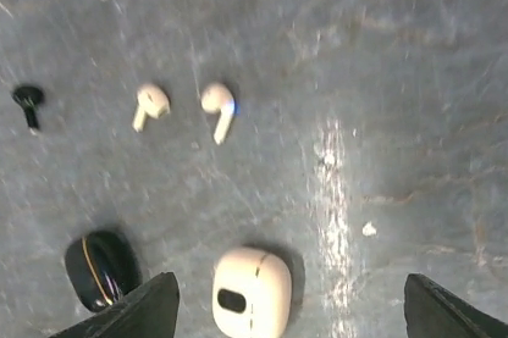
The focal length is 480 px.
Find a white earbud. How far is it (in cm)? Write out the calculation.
Location: (216, 97)
Edges: (211, 84), (228, 130)
Span in the image = sqrt((228 - 211)^2 + (130 - 84)^2) = 49 px
Real span: about 2.6 cm
Depth = focal length * real span / span in the image = 480 * 2.6 / 49 = 25.5 cm
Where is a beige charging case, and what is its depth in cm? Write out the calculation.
Location: (252, 286)
Edges: (214, 291), (289, 302)
Span in the image = sqrt((289 - 214)^2 + (302 - 291)^2) = 76 px
Real span: about 4.2 cm
Depth = focal length * real span / span in the image = 480 * 4.2 / 76 = 26.5 cm
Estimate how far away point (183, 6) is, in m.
0.26
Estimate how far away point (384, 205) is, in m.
0.24
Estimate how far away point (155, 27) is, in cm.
27.3
